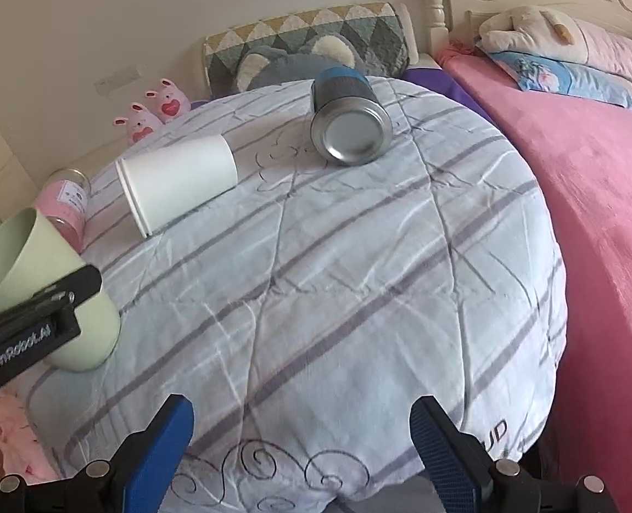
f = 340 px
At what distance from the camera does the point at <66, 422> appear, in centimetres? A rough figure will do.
16 cm
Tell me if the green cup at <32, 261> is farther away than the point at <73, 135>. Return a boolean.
false
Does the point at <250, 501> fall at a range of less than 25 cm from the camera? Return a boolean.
true
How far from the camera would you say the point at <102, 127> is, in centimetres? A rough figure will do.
138 cm
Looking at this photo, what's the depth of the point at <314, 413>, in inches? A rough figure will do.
5 in
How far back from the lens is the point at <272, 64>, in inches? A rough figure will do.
35 in
